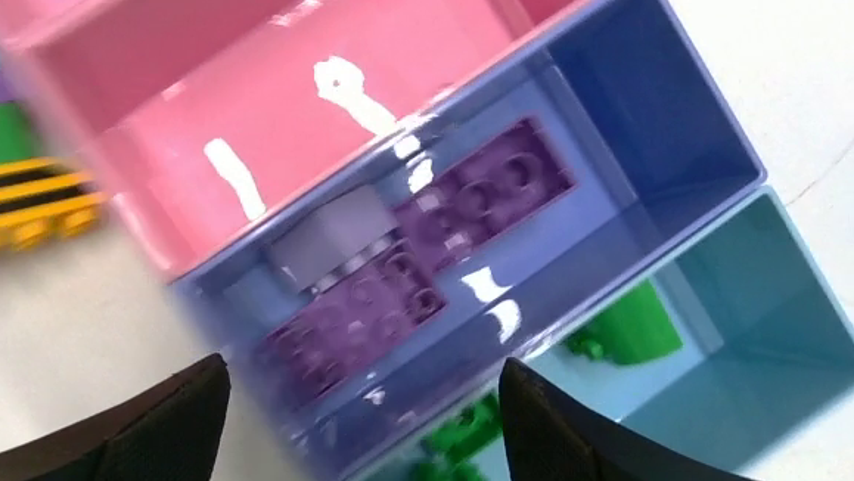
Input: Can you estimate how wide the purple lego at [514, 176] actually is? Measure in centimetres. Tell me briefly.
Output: From the image, the width of the purple lego at [514, 176] is estimated at 2.9 cm.
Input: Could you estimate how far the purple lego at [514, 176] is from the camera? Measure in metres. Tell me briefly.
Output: The distance from the camera to the purple lego at [514, 176] is 0.205 m.
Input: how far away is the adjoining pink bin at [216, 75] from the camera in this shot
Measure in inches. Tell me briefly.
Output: The adjoining pink bin at [216, 75] sits 8.8 in from the camera.
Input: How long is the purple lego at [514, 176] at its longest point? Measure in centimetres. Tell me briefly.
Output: From one end to the other, the purple lego at [514, 176] is roughly 5.9 cm.
